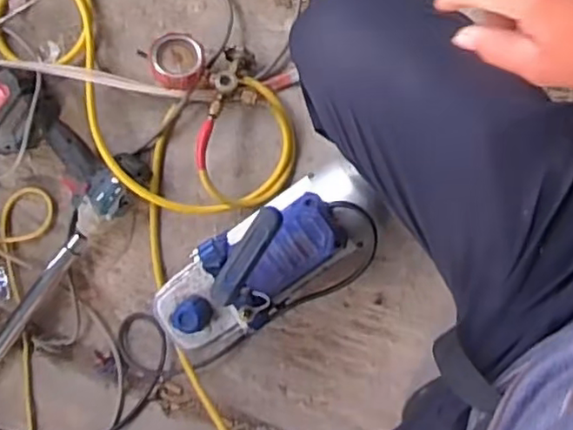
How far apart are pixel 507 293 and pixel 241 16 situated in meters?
0.553

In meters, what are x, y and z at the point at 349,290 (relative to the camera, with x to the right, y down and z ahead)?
(0.091, 0.108, 0.897)

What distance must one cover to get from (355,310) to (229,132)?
31.1 centimetres

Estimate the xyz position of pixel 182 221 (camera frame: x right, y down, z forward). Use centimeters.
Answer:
(-15.5, 1.0, 93.3)

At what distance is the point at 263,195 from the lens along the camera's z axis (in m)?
0.885

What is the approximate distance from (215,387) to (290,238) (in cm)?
33.7

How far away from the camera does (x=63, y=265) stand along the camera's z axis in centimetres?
93.6

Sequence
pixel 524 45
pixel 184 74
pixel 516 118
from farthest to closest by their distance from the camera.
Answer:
pixel 184 74
pixel 516 118
pixel 524 45

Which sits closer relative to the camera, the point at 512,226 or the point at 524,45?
the point at 524,45

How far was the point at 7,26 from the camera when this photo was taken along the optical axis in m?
0.922

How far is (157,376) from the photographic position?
3.092ft

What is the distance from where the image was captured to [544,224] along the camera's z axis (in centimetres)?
50.9

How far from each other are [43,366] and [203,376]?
9.78 inches

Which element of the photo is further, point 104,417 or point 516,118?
point 104,417

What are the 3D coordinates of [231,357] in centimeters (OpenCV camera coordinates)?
(-8.1, 21.1, 92.9)

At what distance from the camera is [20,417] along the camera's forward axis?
963 millimetres

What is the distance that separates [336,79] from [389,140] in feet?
0.249

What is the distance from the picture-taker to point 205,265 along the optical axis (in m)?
0.756

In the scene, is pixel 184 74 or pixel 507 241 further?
pixel 184 74

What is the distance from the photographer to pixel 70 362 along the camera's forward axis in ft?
3.157

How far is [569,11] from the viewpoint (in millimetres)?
395

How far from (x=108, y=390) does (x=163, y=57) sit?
1.652 feet

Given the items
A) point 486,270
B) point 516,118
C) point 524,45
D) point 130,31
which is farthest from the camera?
point 130,31
